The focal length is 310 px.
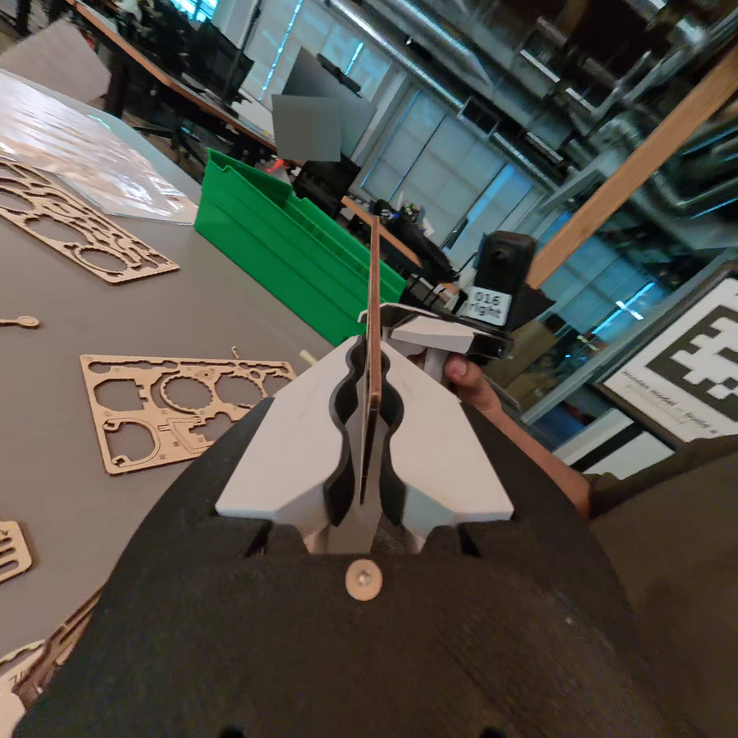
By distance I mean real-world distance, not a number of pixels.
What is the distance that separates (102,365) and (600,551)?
26.7cm

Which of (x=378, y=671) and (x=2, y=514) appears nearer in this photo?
(x=378, y=671)

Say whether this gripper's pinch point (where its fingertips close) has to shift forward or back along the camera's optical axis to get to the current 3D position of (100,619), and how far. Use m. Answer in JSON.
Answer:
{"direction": "back", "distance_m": 0.104}

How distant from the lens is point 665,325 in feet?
1.937

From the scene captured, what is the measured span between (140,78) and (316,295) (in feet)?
7.555

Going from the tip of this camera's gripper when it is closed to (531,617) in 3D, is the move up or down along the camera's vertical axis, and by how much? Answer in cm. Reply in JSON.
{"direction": "down", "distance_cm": 5.1}

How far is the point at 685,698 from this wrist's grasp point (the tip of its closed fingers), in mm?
225

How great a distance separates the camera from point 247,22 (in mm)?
4916

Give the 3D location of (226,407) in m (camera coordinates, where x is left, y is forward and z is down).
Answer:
(0.109, 0.237, 0.029)

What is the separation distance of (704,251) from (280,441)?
4682 mm

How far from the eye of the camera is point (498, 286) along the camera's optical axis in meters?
0.281

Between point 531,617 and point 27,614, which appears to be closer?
point 531,617

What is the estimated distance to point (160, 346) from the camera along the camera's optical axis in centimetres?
24.5

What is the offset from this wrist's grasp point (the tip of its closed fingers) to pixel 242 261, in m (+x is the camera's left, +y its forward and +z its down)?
(0.174, 0.275, -0.134)

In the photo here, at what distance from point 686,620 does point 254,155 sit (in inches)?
132.82

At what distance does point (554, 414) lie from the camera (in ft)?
13.760

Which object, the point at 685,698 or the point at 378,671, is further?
the point at 685,698

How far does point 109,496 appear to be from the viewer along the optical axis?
0.511ft

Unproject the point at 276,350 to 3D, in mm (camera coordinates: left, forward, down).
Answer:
(101, 341, -21)

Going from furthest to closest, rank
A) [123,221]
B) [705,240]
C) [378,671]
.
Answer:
[705,240], [123,221], [378,671]

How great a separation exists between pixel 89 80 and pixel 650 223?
5842mm

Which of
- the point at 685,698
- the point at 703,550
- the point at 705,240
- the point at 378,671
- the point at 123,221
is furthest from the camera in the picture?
the point at 705,240

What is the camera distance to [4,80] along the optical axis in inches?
16.16

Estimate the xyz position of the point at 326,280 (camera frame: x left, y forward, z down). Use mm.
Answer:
(54, 397, -114)

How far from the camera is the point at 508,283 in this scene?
0.899ft

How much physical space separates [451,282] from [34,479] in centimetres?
163.6

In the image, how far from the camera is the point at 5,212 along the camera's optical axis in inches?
9.60
